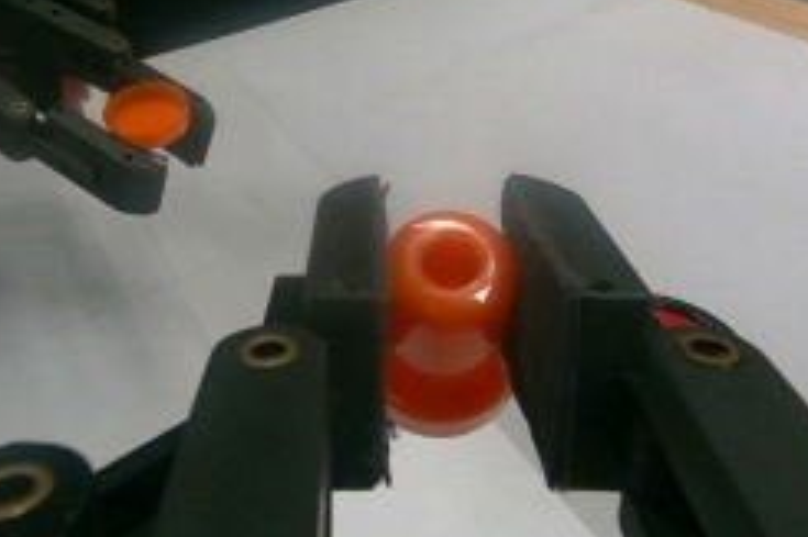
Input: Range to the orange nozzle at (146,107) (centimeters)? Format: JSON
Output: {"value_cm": 22.6}
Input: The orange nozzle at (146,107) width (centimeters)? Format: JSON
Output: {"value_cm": 2.6}
